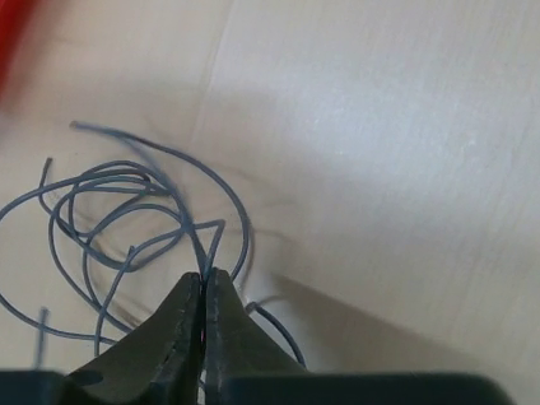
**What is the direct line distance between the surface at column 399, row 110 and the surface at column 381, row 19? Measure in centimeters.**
about 2.7 centimeters

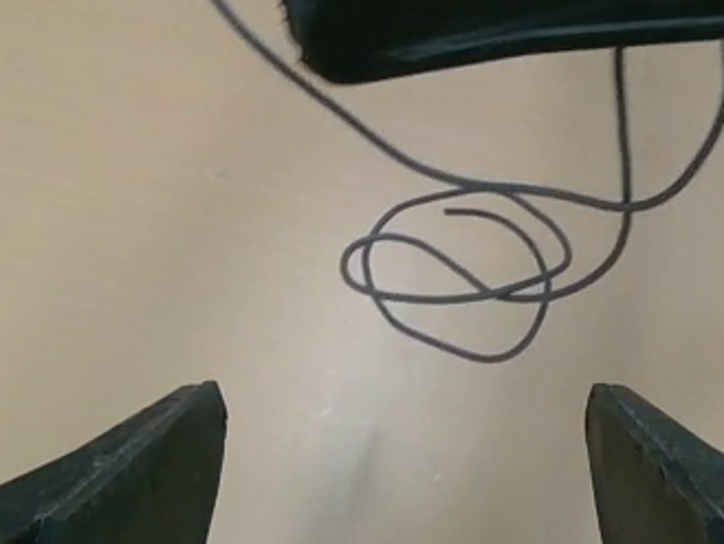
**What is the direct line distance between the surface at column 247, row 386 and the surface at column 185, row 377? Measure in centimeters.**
about 2.1 centimeters

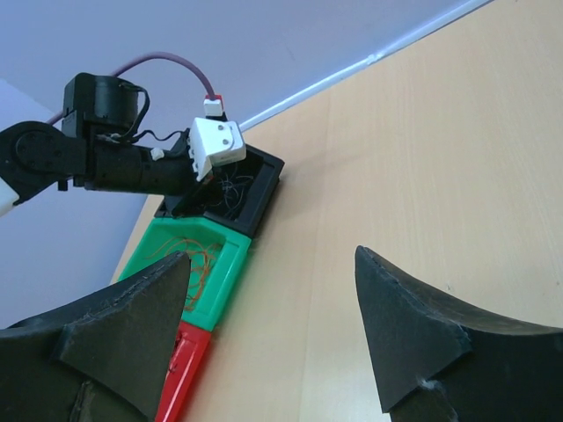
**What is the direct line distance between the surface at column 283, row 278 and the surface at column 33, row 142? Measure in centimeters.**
about 27.9 centimeters

